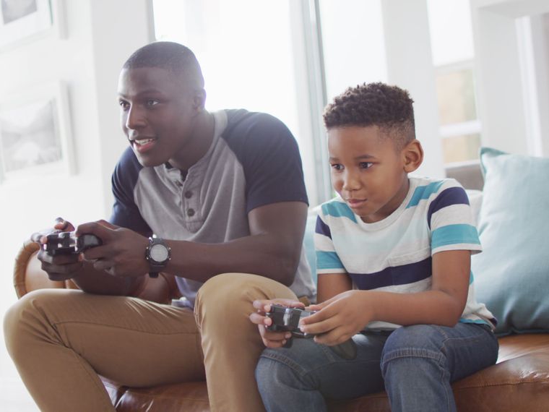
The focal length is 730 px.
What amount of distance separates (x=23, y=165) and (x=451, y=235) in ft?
8.89

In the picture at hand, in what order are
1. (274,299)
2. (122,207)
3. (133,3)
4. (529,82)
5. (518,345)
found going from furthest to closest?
(529,82) > (133,3) > (122,207) > (518,345) > (274,299)

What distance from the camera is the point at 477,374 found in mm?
1259

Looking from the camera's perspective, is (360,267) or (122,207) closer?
(360,267)

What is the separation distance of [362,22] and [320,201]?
989 mm

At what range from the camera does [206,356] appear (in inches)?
51.8

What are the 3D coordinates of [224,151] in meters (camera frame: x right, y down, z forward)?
(-0.12, -0.13, 1.73)

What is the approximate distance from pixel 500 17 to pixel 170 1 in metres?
1.61

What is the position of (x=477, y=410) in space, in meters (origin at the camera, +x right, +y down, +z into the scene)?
(0.34, 0.34, 1.23)

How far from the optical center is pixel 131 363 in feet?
5.15

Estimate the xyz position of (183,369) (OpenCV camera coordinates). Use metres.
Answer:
(-0.20, 0.35, 1.59)

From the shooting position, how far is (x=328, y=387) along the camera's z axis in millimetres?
1290

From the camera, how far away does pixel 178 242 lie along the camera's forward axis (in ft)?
4.81

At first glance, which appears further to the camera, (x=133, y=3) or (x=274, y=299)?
(x=133, y=3)

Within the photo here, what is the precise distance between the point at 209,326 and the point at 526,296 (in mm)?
779

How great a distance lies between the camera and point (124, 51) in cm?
314

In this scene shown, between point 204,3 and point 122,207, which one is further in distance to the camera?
point 204,3

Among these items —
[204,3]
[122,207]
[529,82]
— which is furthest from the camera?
[529,82]

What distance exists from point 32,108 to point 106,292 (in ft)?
6.56

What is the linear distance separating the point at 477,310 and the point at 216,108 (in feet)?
8.35

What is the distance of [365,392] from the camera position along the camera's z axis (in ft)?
4.36

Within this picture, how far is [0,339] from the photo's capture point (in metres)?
3.73

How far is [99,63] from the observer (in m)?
3.06
